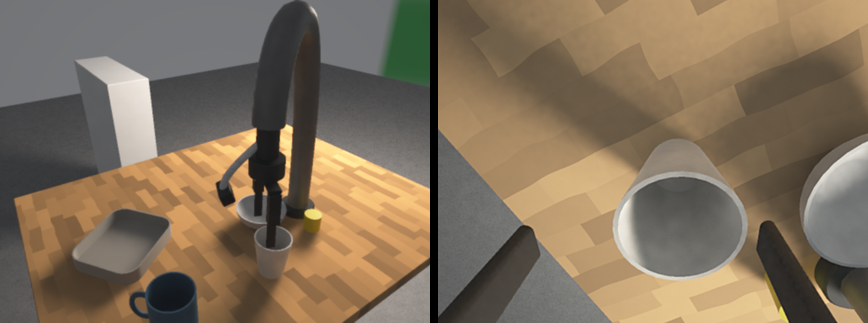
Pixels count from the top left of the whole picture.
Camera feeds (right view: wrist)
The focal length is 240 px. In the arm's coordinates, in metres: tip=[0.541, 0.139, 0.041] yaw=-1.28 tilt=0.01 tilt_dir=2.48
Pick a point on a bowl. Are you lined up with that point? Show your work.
Bowl: at (864, 200)
Going straight down, the gripper lands at: (659, 157)
Offset right in the image ≈ 0.194 m
Offset up in the image ≈ -0.061 m
Image right, in the arm's axes = (cos(yaw), sin(yaw)) = (cos(-1.28), sin(-1.28)) = (0.287, -0.958)
Image up, in the arm's axes = (-sin(yaw), cos(yaw)) = (0.958, 0.287)
Move = offset right × image right + offset up × image up = 0.194 × (0.287, -0.958) + (-0.061) × (0.958, 0.287) = (-0.003, -0.203) m
Goal = tip + move = (0.541, 0.139) + (-0.003, -0.203) = (0.538, -0.064) m
Distance to move = √((-0.003)² + (-0.203)²) = 0.203 m
Lined up (within 0.02 m)? 0.203 ≥ 0.02, so no
